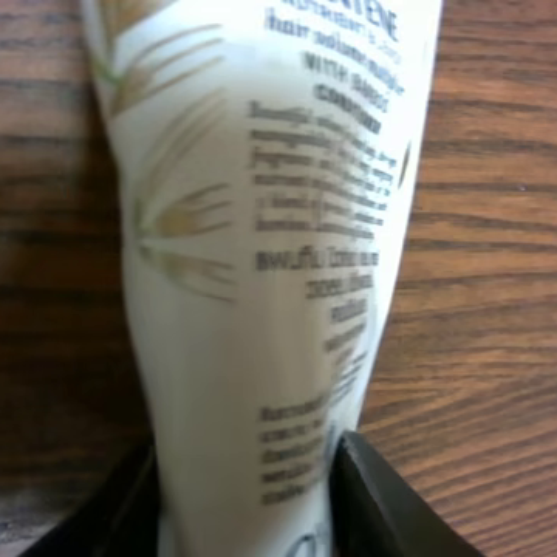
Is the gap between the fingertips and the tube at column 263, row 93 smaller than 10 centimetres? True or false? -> True
